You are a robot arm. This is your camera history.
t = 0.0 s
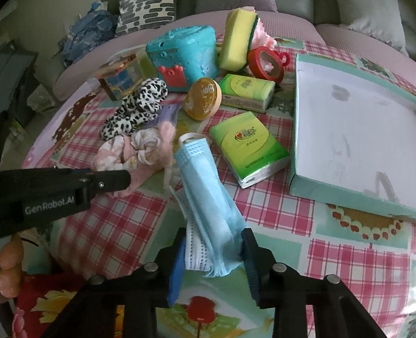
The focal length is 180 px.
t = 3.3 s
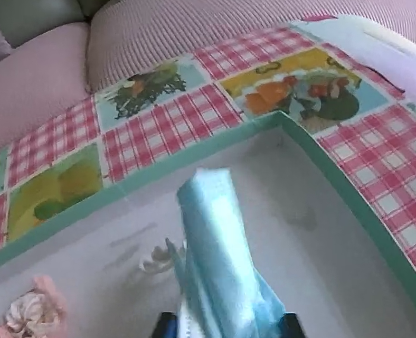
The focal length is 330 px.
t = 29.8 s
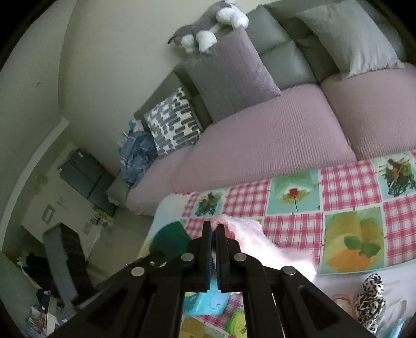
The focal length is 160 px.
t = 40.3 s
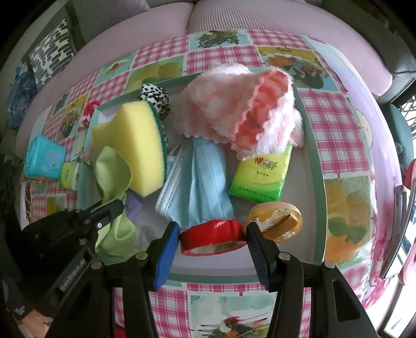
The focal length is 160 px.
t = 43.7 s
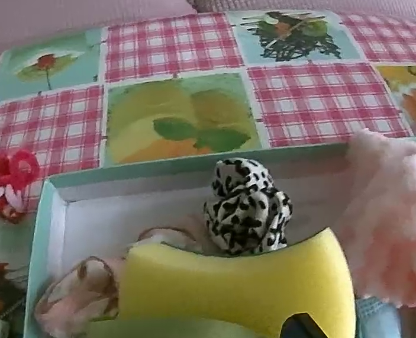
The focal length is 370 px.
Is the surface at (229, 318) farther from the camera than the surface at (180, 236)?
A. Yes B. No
B
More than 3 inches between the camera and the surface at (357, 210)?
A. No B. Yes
B
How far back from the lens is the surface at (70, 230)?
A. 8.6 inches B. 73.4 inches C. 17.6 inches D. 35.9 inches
A
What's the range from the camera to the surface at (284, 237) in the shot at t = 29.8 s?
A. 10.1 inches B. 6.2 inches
A
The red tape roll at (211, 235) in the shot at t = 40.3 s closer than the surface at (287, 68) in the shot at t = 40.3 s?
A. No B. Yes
B
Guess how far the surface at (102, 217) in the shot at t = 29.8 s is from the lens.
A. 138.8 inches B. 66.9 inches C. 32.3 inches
A
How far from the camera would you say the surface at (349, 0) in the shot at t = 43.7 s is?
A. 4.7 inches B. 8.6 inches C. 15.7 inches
C
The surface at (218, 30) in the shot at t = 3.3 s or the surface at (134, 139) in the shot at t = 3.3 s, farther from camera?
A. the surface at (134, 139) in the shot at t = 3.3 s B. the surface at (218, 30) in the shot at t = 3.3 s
B
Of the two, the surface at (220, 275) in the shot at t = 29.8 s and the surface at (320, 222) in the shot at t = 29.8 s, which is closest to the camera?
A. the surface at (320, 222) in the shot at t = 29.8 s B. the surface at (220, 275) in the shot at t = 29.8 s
B
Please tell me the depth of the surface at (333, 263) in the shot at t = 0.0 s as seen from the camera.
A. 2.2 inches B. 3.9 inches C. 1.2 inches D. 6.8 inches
B
